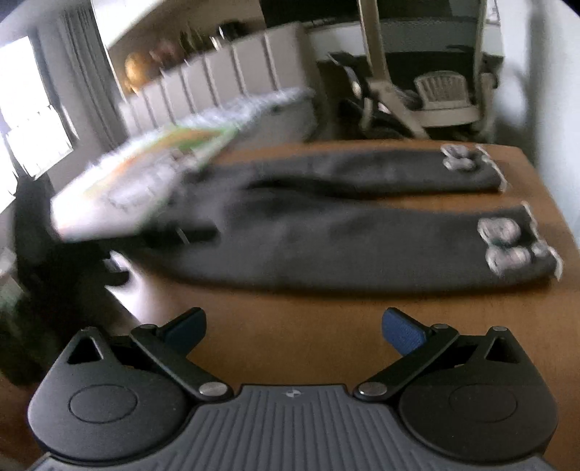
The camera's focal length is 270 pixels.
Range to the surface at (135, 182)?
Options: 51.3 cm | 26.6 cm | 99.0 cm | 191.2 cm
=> 51.3 cm
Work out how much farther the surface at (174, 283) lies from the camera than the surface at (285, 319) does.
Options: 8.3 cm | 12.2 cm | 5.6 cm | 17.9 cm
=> 5.6 cm
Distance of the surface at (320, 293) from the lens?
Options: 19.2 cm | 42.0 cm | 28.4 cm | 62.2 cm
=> 19.2 cm
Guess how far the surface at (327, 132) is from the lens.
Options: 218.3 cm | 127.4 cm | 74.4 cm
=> 127.4 cm
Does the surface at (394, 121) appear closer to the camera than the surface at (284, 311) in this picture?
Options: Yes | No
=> No
